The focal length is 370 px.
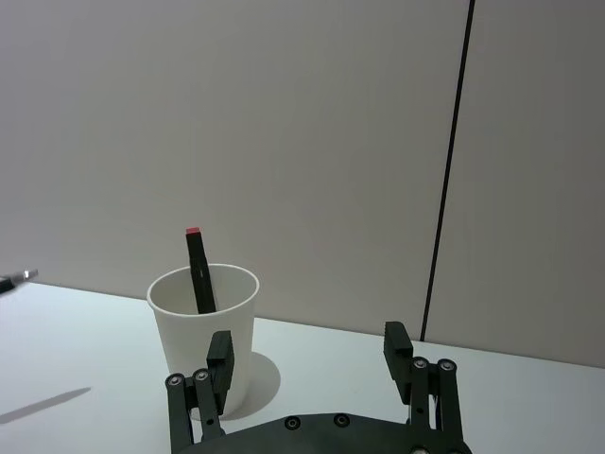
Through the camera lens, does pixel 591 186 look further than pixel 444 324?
No

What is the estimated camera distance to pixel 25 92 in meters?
0.433

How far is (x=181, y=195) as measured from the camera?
1.453 feet

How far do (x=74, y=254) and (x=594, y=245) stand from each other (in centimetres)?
61.5

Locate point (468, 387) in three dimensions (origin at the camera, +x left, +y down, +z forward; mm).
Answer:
(-162, 154, 356)

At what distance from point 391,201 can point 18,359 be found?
1.430ft

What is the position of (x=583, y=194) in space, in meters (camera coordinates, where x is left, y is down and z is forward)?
(-0.259, -0.030, 0.337)

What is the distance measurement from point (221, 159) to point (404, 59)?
0.695 ft

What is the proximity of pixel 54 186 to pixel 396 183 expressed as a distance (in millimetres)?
428

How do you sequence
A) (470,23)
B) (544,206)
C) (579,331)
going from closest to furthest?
(470,23), (544,206), (579,331)

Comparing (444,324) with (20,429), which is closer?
(20,429)

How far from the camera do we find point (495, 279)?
389 millimetres

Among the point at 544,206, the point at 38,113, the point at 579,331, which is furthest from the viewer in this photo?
the point at 38,113

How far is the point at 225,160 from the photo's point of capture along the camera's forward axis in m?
0.413

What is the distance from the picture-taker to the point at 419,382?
137 mm

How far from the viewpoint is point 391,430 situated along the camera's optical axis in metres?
0.097

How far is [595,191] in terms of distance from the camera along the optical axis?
33.3 centimetres

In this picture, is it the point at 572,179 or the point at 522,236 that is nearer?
the point at 572,179

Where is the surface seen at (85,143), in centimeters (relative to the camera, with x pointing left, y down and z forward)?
(25.8, -10.1, 44.4)

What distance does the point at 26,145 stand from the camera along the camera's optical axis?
461 millimetres

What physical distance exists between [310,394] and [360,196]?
0.204m

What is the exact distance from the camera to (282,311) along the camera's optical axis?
1.545 ft

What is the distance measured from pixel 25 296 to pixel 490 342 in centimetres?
58.8
